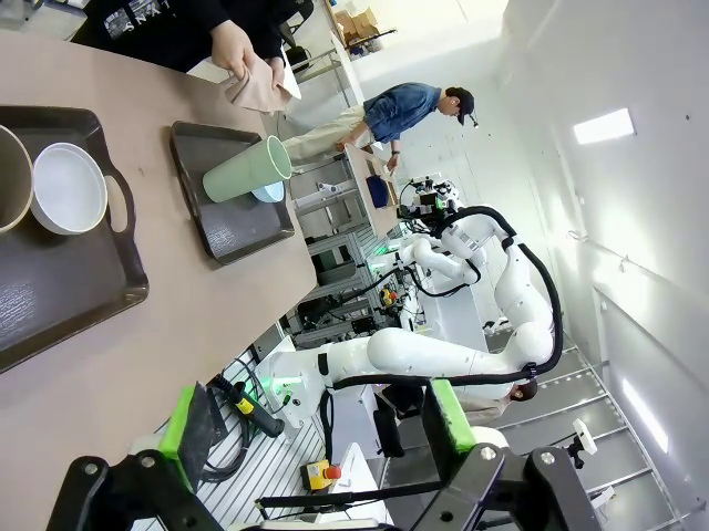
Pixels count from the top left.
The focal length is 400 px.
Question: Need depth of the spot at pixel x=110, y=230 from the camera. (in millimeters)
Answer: 487 mm

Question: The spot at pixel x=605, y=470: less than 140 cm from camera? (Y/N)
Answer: N

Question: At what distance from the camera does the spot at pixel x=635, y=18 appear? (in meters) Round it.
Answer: 1.34 m

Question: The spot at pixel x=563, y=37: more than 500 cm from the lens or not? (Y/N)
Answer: N

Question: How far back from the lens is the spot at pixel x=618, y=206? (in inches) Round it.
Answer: 93 in

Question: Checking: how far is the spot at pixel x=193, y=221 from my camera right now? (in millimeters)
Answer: 683 mm

